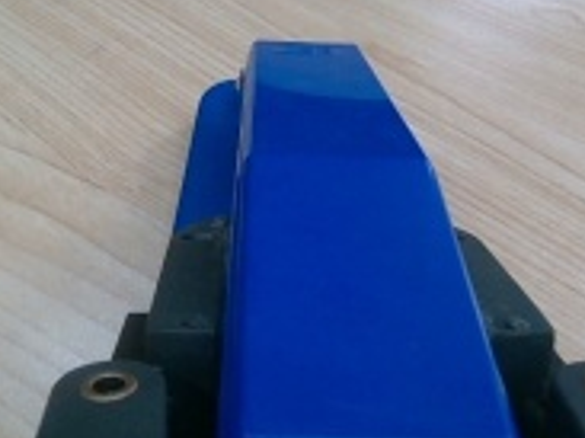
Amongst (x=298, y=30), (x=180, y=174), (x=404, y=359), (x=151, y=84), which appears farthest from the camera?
(x=298, y=30)

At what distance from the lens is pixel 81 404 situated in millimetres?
67

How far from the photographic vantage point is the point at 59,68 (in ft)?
0.638

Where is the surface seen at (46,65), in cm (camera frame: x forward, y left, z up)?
(19.5, 7.0, 4.3)

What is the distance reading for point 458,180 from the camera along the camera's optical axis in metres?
0.176

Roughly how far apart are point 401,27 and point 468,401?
172mm

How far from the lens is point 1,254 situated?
150mm

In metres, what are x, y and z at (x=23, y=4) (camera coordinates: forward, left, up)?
(0.214, 0.083, 0.066)

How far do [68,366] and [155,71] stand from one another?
0.311 ft

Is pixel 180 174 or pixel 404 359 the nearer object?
pixel 404 359

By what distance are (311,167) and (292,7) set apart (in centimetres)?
14.1

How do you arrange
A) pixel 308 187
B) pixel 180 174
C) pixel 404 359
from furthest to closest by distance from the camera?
pixel 180 174, pixel 308 187, pixel 404 359

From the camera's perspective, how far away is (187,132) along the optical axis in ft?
0.591

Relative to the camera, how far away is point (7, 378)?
13.1 cm

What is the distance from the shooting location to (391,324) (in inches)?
2.92

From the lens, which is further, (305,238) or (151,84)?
(151,84)

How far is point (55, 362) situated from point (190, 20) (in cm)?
12.1

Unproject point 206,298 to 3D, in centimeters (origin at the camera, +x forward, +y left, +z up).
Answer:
(8.2, 1.0, -1.0)

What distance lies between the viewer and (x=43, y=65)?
7.66 inches

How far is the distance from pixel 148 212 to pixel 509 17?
0.452 feet

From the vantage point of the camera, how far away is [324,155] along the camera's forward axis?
3.87 inches

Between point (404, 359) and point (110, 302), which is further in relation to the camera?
point (110, 302)
